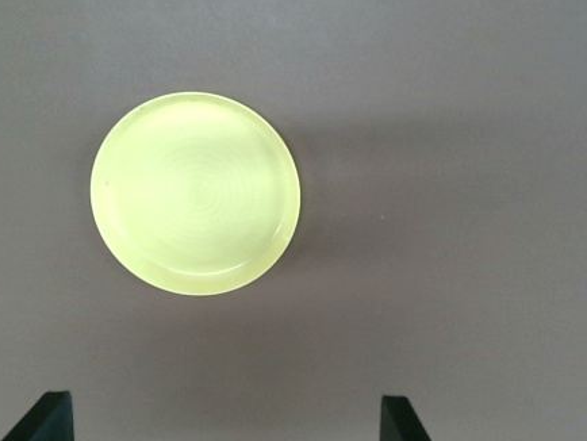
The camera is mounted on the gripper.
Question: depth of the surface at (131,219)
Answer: Roughly 18.6 in.

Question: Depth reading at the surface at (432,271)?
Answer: The surface at (432,271) sits about 20.0 in away.

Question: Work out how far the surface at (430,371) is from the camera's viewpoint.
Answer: Looks like 21.2 in.

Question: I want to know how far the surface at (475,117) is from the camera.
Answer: 18.4 in.

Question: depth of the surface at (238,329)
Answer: The depth is 20.3 in.

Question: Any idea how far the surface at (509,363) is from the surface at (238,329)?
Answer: approx 10.8 in

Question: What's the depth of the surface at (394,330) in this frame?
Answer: That's 20.6 in.

